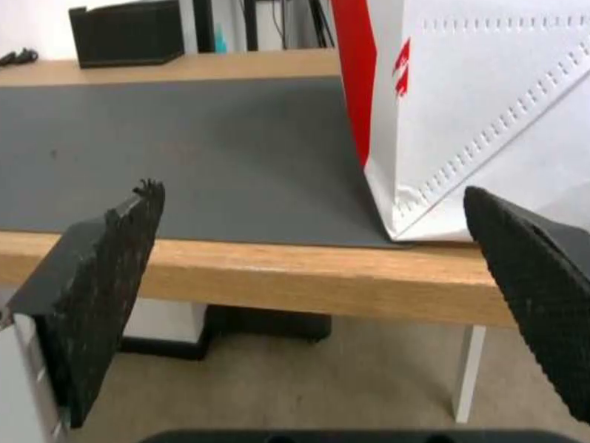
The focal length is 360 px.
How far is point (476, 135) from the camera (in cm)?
21.8
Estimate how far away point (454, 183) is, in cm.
23.0
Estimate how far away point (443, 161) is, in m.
0.227
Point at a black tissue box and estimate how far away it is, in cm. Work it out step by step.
Location: (135, 32)
Edge pixels: (75, 40), (181, 29)
Span in the image = sqrt((181 - 75)**2 + (40 - 29)**2) = 107 px
True span ~ 22.5 cm
Depth = focal length * true span / span in the image = 360 * 22.5 / 107 = 75.7 cm
